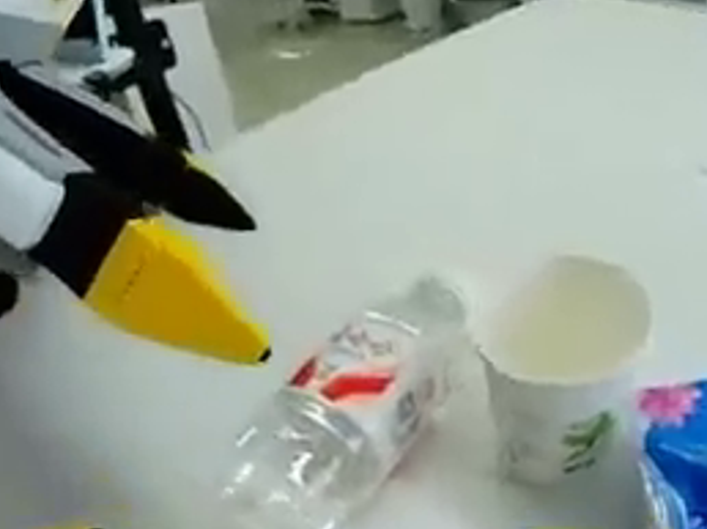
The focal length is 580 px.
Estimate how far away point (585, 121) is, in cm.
48.4
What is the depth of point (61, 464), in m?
0.31
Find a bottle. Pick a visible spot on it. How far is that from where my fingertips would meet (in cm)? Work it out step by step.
Where the fingertips would meet: pixel (346, 520), depth ≈ 12.8 cm
Bottle: pixel (343, 426), depth ≈ 22.4 cm
Ahead = object depth − fingertip depth = 22.4 − 12.8 = 9.6 cm
Right of the fingertips ≈ 0.7 cm
Down from the fingertips ≈ 0.1 cm
Total distance = √(ahead² + right² + down²) = √(9.6² + 0.7² + 0.1²) = 9.6 cm
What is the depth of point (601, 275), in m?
0.21
